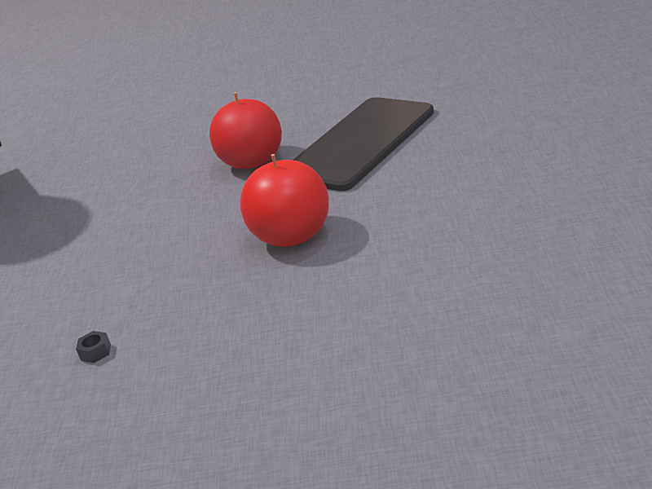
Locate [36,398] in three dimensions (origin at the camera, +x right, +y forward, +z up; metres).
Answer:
(-0.183, 0.578, -0.098)

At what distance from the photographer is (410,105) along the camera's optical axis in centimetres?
81.5

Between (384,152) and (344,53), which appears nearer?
(384,152)

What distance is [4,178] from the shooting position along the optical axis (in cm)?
86.6

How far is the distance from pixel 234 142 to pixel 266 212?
136mm

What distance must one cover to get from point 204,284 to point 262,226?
0.196 ft

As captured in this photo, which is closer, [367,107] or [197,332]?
[197,332]

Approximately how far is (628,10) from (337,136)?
1.173ft

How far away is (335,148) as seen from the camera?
77.2 centimetres

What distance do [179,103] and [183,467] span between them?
1.706 feet

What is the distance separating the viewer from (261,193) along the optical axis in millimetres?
639

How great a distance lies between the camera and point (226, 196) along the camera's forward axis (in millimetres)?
755

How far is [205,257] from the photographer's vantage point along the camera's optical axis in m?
0.682

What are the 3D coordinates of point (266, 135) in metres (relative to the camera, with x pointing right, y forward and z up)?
(-0.050, 0.758, 0.090)

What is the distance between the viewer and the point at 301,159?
76.8cm

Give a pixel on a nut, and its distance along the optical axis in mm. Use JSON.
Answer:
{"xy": [93, 346], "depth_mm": 595}

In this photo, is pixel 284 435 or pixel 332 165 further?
pixel 332 165

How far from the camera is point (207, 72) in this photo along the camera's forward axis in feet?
3.280
